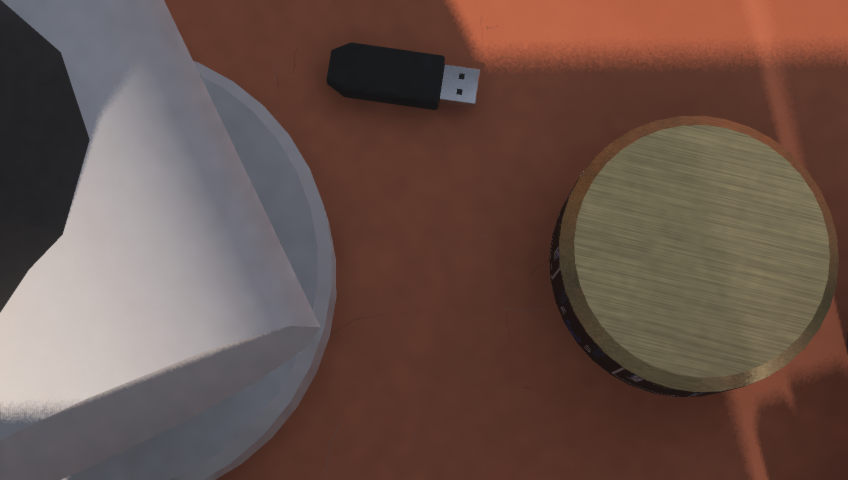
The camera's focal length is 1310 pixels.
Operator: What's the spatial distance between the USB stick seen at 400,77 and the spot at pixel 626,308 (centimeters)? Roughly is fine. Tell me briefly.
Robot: roughly 11 cm
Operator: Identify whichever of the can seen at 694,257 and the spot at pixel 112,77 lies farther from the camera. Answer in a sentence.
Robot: It's the can seen at 694,257.
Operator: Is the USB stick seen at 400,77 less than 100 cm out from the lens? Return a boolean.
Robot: true
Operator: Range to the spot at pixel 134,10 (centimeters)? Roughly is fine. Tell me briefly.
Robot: About 27 cm.
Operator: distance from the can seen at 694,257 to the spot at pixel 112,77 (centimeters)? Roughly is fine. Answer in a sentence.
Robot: I'd say 20 cm.
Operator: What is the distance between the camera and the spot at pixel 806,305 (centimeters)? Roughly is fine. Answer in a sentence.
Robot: It's about 39 cm away.
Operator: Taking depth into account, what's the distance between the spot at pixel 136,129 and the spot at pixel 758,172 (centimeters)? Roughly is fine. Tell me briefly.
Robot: Around 21 cm.
